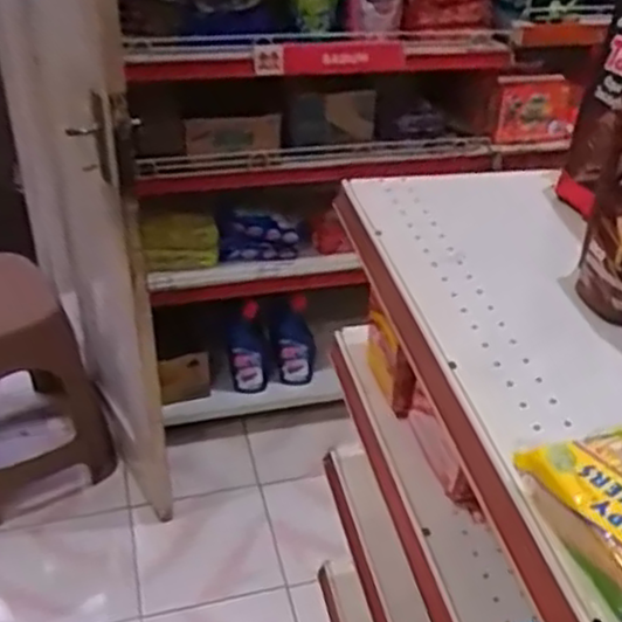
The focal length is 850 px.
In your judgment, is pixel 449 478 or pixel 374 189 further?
pixel 374 189

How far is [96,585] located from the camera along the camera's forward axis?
171.4 centimetres

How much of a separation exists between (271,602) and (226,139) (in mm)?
925

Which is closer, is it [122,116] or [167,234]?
[122,116]

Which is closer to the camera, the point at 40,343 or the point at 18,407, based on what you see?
the point at 40,343

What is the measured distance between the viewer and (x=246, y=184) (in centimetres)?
180.7

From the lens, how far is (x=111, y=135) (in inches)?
51.46

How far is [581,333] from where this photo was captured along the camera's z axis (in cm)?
102.8

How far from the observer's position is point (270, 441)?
2.090 metres

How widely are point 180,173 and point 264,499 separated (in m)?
0.724

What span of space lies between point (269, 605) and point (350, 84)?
1048 millimetres

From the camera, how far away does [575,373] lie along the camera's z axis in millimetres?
1045

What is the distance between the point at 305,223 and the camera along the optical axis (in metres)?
1.906

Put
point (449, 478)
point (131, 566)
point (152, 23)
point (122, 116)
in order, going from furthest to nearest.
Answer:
point (131, 566) > point (152, 23) > point (122, 116) > point (449, 478)

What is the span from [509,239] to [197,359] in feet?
3.521

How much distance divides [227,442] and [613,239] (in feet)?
4.672

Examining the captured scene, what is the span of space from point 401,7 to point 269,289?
0.658m

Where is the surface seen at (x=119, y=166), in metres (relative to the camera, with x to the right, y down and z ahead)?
(-0.302, -0.229, 1.382)

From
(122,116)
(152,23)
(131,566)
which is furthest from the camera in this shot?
(131,566)

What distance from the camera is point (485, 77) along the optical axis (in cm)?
182.0

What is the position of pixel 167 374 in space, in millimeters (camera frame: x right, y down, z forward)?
(-314, 141, 1899)

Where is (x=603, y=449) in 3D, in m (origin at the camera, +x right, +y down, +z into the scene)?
(0.187, 0.089, 0.531)

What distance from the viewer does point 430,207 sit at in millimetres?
908
